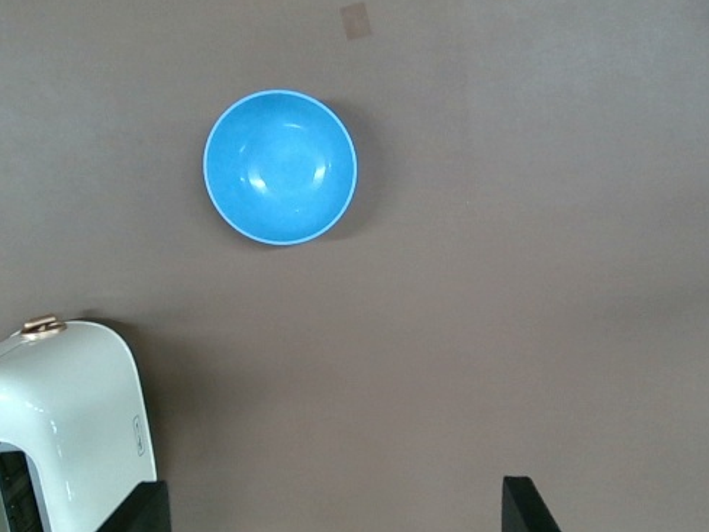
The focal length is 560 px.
the depth at pixel x=31, y=22? Round it.
21 inches

Please estimate how far pixel x=264, y=379 lies from the toaster near x=36, y=429. Round it.
9 inches

